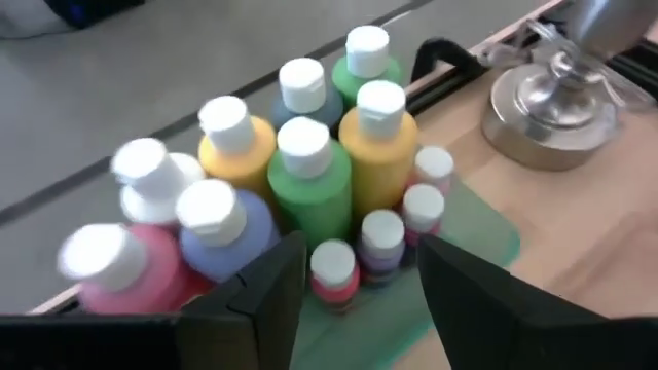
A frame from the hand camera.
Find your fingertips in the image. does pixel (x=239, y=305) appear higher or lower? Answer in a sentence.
In the image, pixel (x=239, y=305) appears lower than the fingertips.
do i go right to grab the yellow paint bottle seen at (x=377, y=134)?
yes
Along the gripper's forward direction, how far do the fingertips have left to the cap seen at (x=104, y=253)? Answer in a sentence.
Projected onto the approach axis, the distance from the fingertips to the cap seen at (x=104, y=253) comes to 3.1cm.
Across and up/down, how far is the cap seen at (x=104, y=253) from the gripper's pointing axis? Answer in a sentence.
In the gripper's frame, pointing the fingers straight at the cap seen at (x=104, y=253) calls for a shift of 11.2cm to the left and 2.2cm down.
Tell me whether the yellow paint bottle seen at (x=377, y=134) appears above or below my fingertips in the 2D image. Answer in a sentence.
In the 2D image, the yellow paint bottle seen at (x=377, y=134) is above the fingertips.
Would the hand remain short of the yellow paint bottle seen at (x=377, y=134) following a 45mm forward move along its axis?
yes
